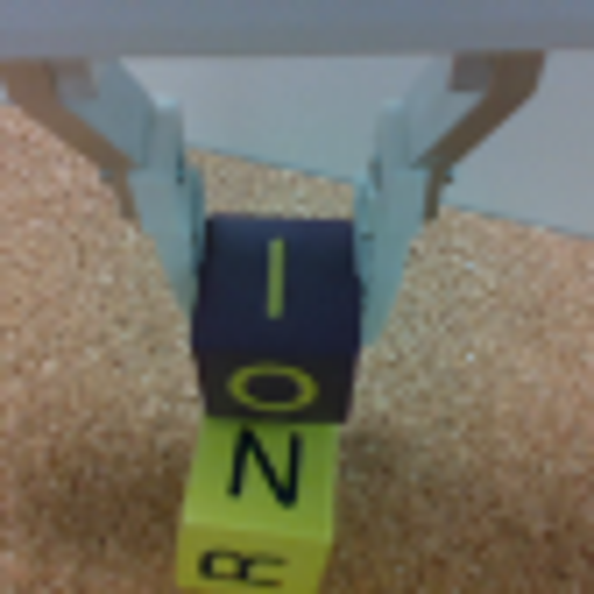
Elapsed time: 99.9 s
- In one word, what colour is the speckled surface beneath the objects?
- Tan
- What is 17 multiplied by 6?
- It is 102
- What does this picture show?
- A gripper's two pale fingers are around a dark lettered cube, next to a yellow-green lettered cube on a speckled tan surface.
- What is the distance between the camera and the surface at <562, 314> (centimeters)?
- Around 27.8 centimeters
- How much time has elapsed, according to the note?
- 99.9 seconds
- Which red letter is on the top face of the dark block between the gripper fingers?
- The mark on top of the dark block is yellow, not red, and it looks like an I.
- What's the camera's distance to the small dark purple lettered cube seen at <286, 314> (centimeters)?
- Around 16.8 centimeters
